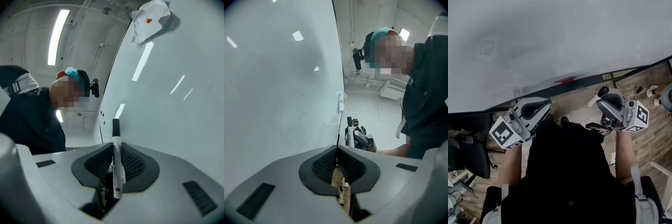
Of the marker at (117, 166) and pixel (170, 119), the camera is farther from pixel (170, 119).
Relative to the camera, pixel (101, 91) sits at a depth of 197.4 centimetres.
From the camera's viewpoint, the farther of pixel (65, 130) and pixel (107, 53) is pixel (65, 130).
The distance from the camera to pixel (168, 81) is 12.0 centimetres.
